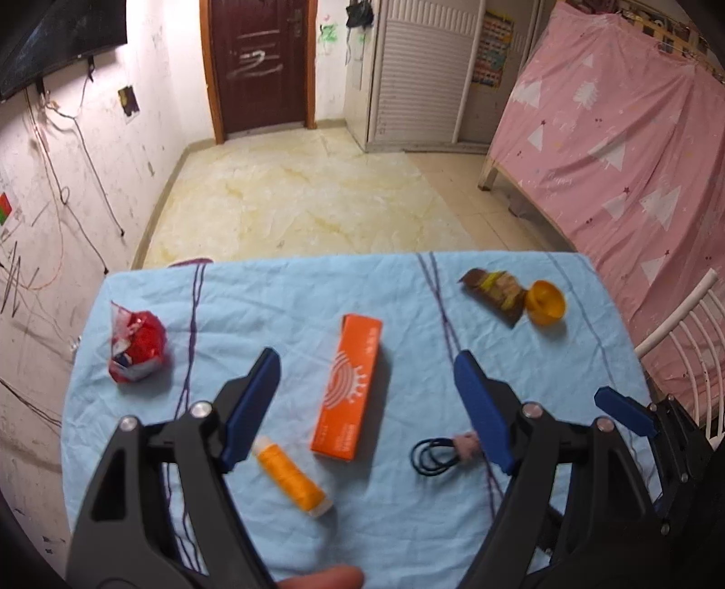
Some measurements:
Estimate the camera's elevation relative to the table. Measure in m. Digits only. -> 0.181
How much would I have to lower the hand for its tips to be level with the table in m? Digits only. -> 0.056
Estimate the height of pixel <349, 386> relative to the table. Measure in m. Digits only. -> 0.023
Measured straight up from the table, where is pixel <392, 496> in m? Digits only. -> 0.000
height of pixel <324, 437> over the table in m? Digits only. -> 0.022
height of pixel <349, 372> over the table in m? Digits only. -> 0.022
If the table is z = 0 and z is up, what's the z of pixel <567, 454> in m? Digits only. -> 0.112
